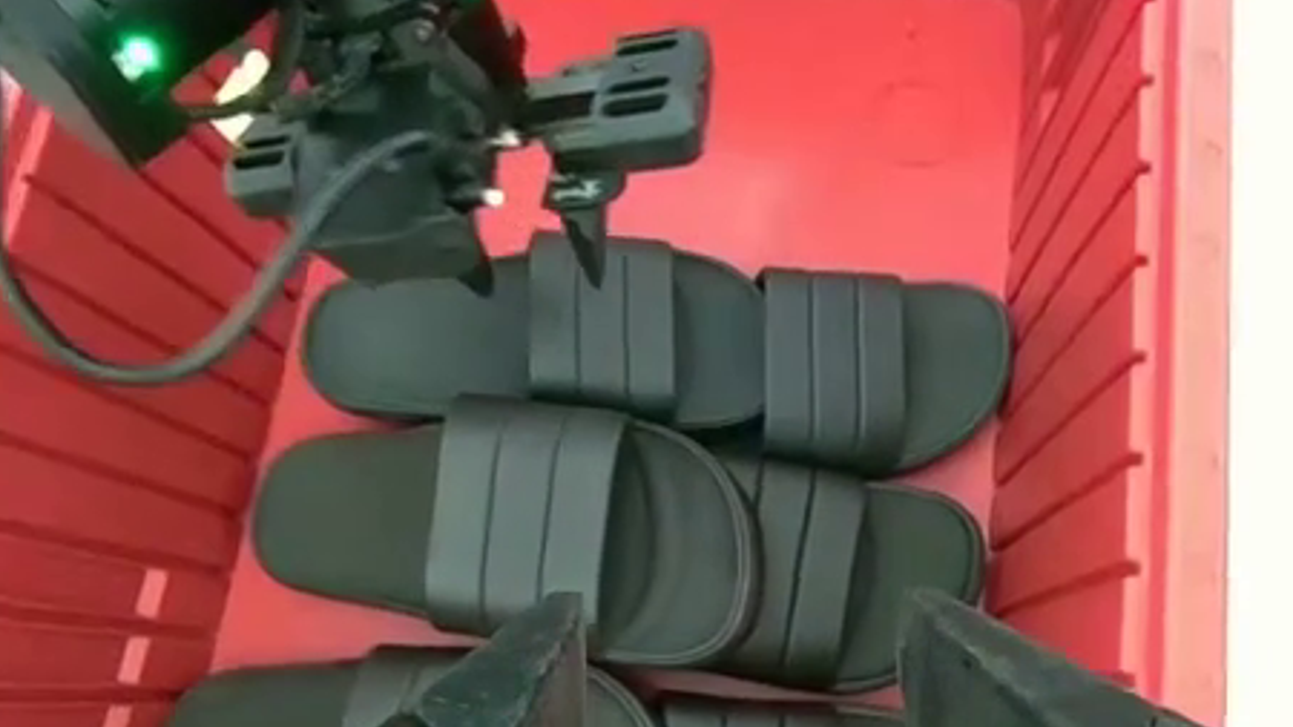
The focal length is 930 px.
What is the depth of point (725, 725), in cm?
38.9
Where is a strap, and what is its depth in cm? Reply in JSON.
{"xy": [604, 326], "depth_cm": 42.3}
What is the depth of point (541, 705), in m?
0.077
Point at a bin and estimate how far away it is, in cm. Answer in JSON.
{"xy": [969, 133], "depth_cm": 50.8}
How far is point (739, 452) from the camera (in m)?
0.440
